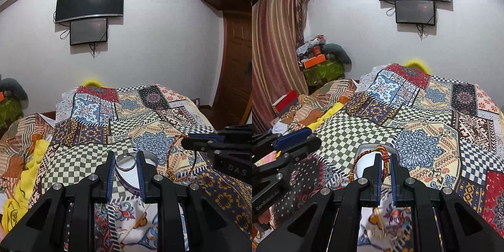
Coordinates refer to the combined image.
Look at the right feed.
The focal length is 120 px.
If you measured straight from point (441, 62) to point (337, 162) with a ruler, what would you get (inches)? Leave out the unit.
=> 51.7
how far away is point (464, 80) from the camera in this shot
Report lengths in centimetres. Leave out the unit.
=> 100.7
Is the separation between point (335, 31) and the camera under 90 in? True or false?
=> True.
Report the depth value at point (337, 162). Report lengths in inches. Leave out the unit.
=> 11.4
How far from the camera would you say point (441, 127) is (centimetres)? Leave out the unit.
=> 30.9
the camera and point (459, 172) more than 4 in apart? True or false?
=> True.
